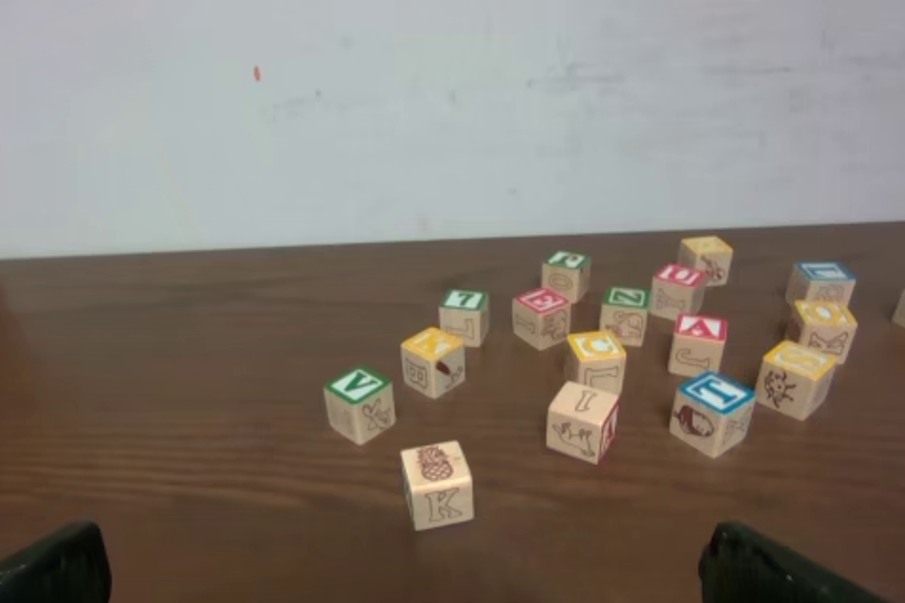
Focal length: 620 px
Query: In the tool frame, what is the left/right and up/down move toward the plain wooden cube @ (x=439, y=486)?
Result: 0.019 m right, 0.117 m down.
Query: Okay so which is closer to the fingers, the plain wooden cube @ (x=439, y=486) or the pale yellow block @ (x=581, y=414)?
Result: The plain wooden cube.
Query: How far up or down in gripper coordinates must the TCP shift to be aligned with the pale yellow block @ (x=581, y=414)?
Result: 0.105 m down.
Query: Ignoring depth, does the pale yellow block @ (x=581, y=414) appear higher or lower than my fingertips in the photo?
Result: Higher.
